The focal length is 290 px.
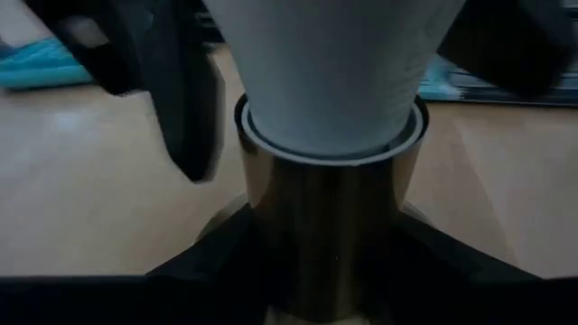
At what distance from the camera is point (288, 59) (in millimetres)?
48

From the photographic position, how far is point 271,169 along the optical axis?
0.062m

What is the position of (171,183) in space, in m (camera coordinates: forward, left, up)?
(0.132, 0.054, -0.008)

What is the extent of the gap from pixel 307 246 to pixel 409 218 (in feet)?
0.120

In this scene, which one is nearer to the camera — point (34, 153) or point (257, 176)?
point (257, 176)

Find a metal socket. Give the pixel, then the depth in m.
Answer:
[318, 225], 0.067 m

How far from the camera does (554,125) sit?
0.480 feet

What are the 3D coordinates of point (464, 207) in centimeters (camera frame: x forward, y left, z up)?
(11.1, -6.6, -1.6)

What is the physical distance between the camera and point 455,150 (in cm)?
13.6

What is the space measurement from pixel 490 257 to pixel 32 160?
0.659 feet

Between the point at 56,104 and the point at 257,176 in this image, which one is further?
the point at 56,104

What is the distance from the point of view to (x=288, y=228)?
0.070m

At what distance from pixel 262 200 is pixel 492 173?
10.7 centimetres

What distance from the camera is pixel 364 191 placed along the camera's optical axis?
0.062 metres

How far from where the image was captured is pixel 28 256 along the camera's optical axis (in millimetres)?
107

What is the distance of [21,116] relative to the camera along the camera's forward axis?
0.612ft

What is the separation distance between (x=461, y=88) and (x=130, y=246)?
19.2 cm

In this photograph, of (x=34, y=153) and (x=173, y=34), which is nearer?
(x=173, y=34)
